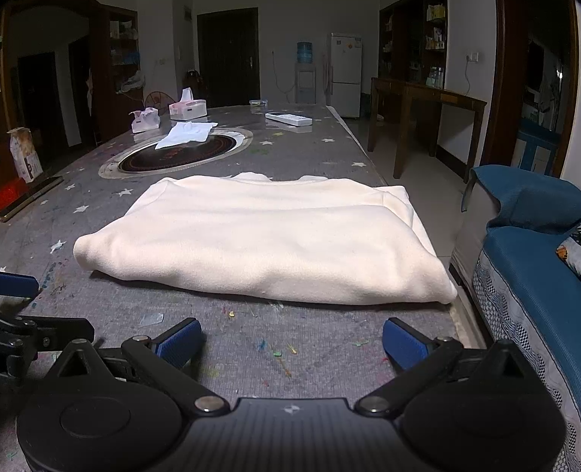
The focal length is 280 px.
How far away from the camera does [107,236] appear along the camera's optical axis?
0.585 feet

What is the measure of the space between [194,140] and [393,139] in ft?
10.67

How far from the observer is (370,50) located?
391.4 centimetres

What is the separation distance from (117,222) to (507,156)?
2.66 m

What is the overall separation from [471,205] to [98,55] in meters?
4.25

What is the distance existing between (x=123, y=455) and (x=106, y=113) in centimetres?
418.6

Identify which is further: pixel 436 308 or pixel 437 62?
pixel 437 62

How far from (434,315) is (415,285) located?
30 millimetres

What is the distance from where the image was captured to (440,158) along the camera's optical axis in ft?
8.67

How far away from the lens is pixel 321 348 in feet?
0.48

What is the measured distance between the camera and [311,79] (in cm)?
426.1

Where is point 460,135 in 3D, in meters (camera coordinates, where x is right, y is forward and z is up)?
(1.602, 2.187, 0.976)

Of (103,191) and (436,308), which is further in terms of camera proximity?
(103,191)

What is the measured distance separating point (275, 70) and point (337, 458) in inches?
200.32

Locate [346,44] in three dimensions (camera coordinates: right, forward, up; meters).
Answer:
(0.860, 3.602, 3.010)

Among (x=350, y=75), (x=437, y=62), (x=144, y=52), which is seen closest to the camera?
(x=437, y=62)

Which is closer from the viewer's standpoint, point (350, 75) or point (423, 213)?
point (423, 213)

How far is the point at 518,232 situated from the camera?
794mm

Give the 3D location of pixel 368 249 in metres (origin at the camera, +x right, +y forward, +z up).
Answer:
(0.050, 0.174, -0.008)

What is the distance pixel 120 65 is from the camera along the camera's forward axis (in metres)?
2.84

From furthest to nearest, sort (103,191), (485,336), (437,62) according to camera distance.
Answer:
1. (437,62)
2. (485,336)
3. (103,191)

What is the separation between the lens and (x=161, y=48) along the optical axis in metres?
3.18

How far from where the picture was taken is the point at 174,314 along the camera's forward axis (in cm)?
16.4
